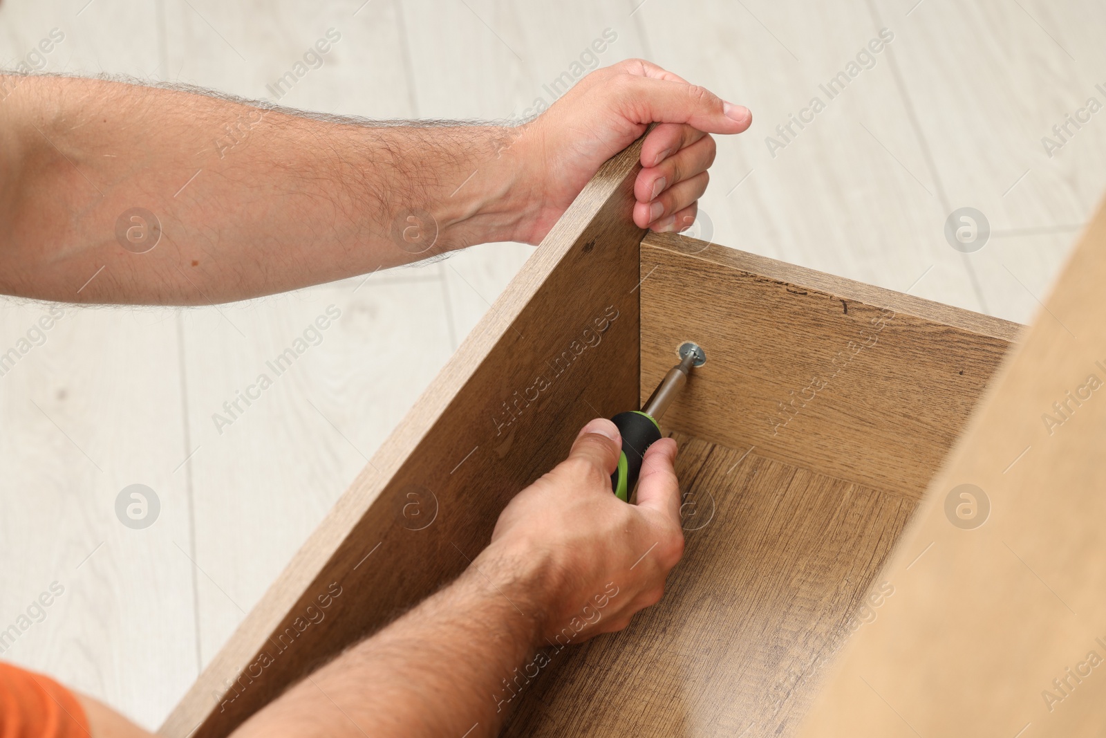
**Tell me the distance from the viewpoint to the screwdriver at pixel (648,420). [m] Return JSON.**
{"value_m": 0.935}

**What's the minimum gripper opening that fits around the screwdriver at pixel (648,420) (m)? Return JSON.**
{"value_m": 0.027}

